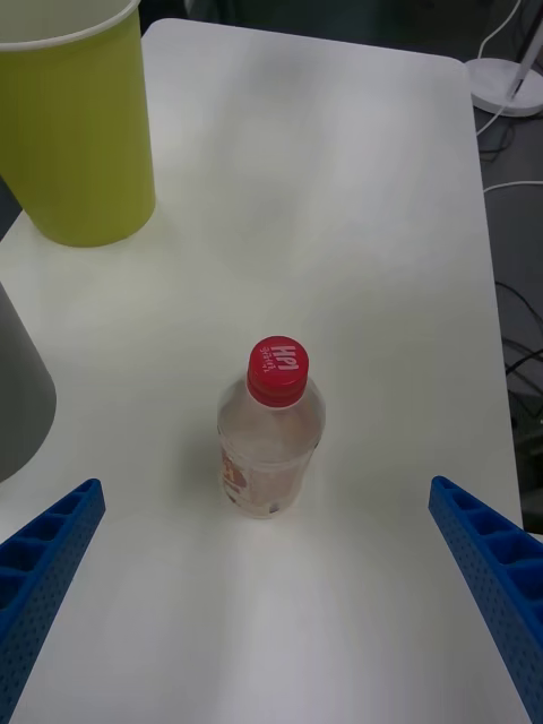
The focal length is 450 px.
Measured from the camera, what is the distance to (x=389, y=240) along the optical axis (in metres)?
0.568

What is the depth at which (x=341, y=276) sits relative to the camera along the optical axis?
20.96 inches

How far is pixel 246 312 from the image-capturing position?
49.9 cm

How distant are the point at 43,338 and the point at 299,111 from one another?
1.768ft

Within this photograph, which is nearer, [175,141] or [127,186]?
[127,186]

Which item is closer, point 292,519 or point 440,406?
point 292,519

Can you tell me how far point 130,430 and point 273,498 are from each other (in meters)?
0.165

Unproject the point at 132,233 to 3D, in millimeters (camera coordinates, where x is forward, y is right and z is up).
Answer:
(556, -172, 164)

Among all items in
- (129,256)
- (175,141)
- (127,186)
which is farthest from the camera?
(175,141)

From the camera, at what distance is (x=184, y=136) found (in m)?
0.667

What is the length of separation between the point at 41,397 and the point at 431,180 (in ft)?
1.898

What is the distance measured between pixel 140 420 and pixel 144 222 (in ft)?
0.898

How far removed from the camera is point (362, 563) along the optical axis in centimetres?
36.8

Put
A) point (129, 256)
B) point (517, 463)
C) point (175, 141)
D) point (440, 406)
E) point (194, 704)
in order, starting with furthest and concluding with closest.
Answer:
1. point (517, 463)
2. point (175, 141)
3. point (129, 256)
4. point (440, 406)
5. point (194, 704)

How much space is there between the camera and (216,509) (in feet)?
1.268

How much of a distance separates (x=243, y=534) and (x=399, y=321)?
0.934 ft

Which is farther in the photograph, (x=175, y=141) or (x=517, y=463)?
(x=517, y=463)

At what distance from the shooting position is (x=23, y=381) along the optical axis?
358 mm

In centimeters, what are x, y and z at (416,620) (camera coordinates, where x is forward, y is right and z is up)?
(34.8, 11.6, -20.2)

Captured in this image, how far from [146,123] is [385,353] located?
14.28 inches

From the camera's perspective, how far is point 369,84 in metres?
0.769

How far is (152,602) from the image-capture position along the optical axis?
347mm

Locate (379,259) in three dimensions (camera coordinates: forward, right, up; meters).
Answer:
(0.549, 0.136, 0.130)
